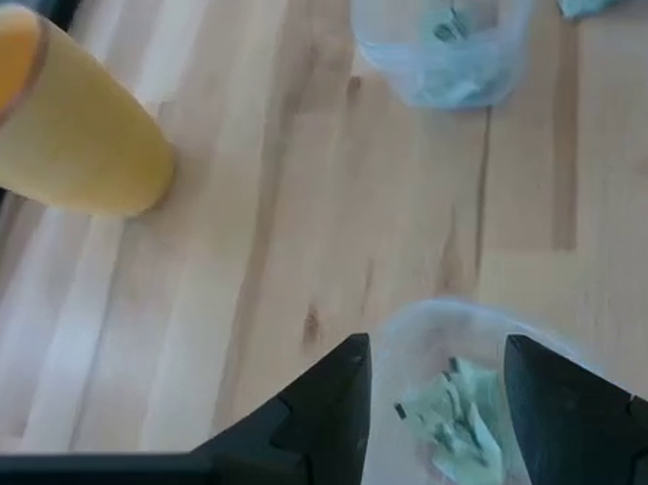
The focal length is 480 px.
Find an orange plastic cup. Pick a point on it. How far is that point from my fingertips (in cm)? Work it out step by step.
Where the fingertips would meet: at (440, 355), depth ≈ 11.0 cm
Orange plastic cup: at (30, 120), depth ≈ 21.8 cm
Forward = object depth − fingertip depth = 21.8 − 11.0 = 10.8 cm
Right of the fingertips ≈ -17.8 cm
Down from the fingertips ≈ -8.8 cm
Distance = √(forward² + right² + down²) = √(10.8² + (-17.8)² + (-8.8)²) = 22.6 cm
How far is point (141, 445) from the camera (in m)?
0.255
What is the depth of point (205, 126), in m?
0.315
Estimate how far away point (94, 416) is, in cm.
27.0
